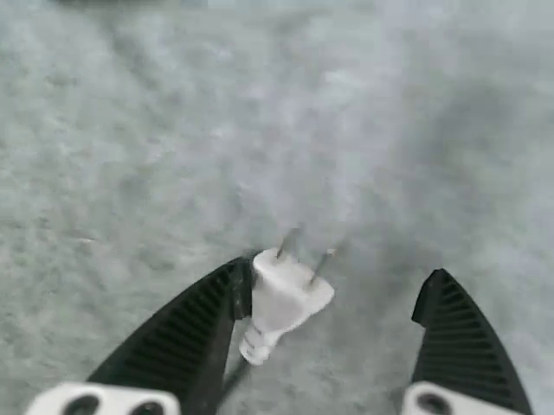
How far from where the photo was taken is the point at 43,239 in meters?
0.114

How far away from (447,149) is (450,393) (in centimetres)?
7.1

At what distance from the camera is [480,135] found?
0.119 m

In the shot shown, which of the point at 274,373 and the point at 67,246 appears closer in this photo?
the point at 67,246

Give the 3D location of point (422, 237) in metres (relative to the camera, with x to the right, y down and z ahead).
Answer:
(0.046, 0.010, 0.132)

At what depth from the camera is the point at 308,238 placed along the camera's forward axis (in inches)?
4.98

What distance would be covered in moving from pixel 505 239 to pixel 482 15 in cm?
7.5

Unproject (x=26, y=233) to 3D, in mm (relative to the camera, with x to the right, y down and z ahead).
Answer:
(-74, 8, 113)

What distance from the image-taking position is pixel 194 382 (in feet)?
0.268

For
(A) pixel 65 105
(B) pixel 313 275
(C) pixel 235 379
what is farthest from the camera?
(C) pixel 235 379

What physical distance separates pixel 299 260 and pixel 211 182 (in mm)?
39

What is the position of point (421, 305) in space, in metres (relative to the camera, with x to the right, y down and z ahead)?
(0.039, 0.028, 0.113)

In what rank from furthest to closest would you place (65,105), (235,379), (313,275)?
(235,379) > (313,275) > (65,105)

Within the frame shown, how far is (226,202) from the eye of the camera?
0.118 m

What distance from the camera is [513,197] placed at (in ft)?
0.427

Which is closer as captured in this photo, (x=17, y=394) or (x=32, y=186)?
(x=32, y=186)

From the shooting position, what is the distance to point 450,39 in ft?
0.347

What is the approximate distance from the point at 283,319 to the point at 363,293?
0.034 metres

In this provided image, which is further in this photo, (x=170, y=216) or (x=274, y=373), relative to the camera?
(x=274, y=373)

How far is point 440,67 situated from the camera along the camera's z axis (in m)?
0.109

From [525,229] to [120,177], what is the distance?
5.27 inches

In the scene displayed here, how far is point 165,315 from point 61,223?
4.5cm

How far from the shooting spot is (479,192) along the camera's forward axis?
0.128 metres
